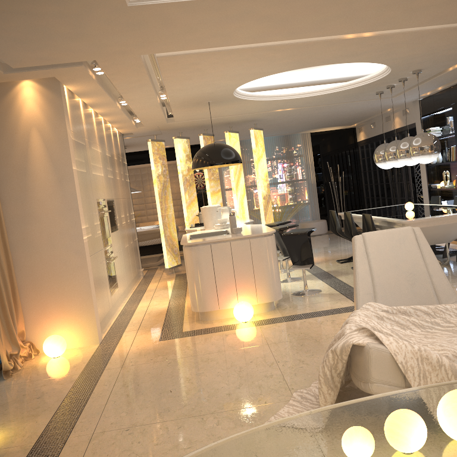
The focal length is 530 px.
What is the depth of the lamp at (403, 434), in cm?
147.5
